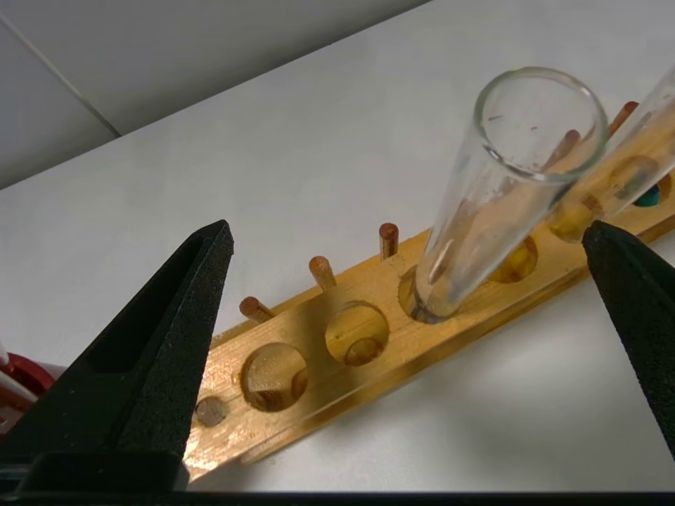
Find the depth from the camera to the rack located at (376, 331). Close to 15.8 cm.
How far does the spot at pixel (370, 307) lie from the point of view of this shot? Depth: 15.7 cm.
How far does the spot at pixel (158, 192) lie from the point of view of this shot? Looks like 28.4 cm.
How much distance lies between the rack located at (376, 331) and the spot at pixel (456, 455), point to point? Around 9.8 cm, point to point.
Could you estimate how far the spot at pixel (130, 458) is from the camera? The camera is 6.3 cm from the spot at pixel (130, 458).
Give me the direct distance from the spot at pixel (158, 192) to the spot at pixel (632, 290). Roughly 26.1 cm in a straight line.
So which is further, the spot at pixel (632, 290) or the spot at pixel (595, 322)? The spot at pixel (595, 322) is further.
